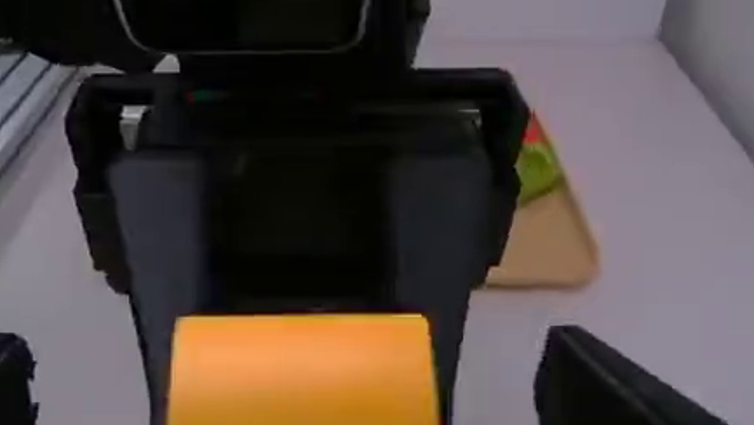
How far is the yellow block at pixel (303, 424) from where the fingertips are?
0.7in.

